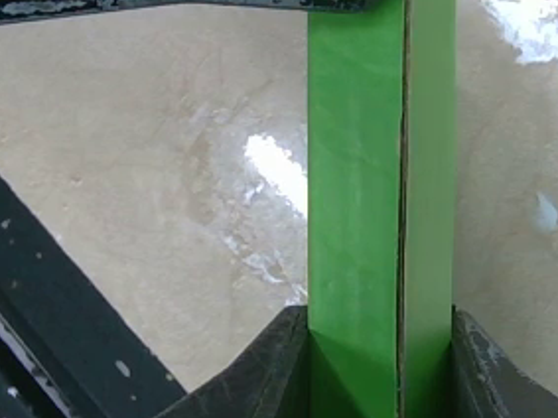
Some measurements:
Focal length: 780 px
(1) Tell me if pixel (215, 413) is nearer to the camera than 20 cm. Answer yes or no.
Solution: Yes
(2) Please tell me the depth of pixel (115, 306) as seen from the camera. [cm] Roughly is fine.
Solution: I'd say 24 cm.
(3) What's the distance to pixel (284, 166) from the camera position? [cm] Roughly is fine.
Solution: The depth is 22 cm.
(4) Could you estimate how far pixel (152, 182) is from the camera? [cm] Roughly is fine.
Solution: The camera is 24 cm from pixel (152, 182).
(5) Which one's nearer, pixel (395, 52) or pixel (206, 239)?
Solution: Pixel (395, 52) is in front.
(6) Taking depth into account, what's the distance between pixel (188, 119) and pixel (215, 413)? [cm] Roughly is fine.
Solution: Somewhere around 15 cm.
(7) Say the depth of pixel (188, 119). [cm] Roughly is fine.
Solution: It's about 23 cm away.
